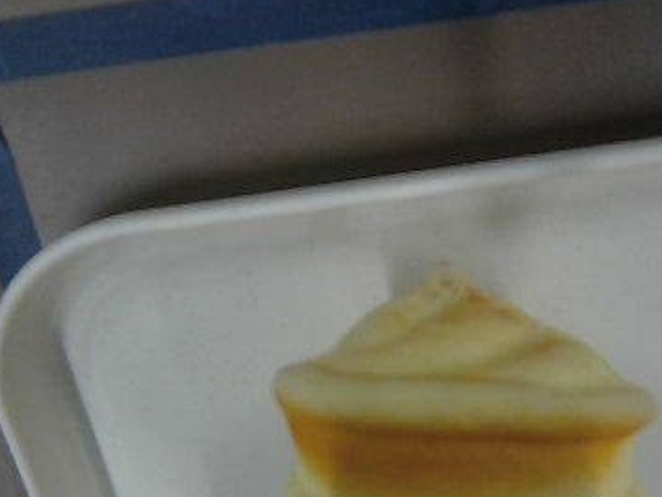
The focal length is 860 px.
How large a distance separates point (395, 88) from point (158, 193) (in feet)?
0.155

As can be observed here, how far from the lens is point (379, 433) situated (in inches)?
4.81

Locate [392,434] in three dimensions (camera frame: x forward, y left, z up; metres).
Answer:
(0.122, -0.009, -0.027)

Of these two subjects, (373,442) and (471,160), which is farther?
(471,160)

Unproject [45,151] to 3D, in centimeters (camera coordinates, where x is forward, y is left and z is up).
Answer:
(16.0, 5.1, 1.7)

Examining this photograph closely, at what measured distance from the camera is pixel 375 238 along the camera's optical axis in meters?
0.157

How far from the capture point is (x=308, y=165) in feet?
0.516

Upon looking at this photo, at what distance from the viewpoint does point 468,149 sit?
0.505ft

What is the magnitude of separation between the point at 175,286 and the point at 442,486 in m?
0.068

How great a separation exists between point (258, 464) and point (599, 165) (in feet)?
0.297

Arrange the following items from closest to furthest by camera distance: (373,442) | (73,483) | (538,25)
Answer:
(373,442) < (538,25) < (73,483)

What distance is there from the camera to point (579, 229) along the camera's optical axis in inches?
6.07

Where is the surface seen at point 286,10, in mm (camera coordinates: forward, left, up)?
(148, 7, 40)

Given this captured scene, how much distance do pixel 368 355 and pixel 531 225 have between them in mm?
44

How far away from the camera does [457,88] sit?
150 mm

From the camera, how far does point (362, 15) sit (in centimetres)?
14.8

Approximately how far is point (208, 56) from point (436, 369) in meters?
0.067

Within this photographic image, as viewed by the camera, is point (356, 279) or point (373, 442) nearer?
point (373, 442)

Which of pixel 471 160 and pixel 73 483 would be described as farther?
pixel 73 483

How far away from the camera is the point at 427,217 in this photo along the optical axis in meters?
0.155

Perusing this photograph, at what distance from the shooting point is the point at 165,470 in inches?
7.03

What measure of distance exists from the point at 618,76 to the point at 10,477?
0.147m

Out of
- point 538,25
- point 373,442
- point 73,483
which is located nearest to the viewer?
point 373,442
